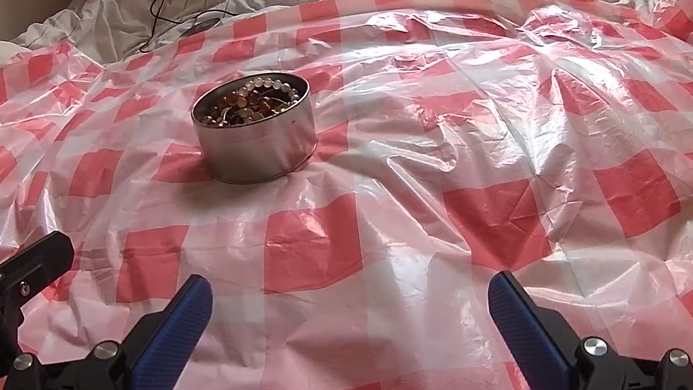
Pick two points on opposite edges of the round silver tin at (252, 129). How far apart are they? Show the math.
Actual size ~ 8.9 cm
Endpoints: (199, 143), (312, 114)
Apparent size = sqrt((312 - 199)**2 + (143 - 114)**2) = 117 px
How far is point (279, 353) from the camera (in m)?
0.144
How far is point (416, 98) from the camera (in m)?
0.275
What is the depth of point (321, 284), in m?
0.167
